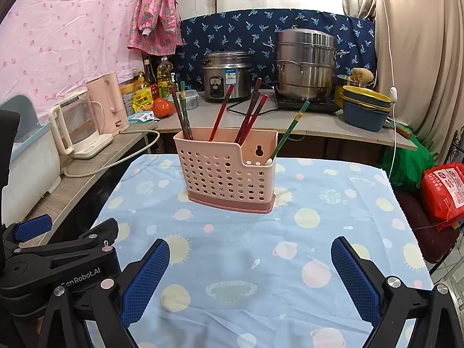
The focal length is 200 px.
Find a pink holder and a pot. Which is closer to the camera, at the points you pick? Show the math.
Pink holder: at (220, 178), depth ≈ 36.7 cm
Pot: at (304, 52), depth ≈ 66.2 cm
Depths: 36.7 < 66.2
Closer to the camera: pink holder
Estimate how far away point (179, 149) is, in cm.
36.2
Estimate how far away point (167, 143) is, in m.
0.878
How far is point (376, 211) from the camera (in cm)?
37.6
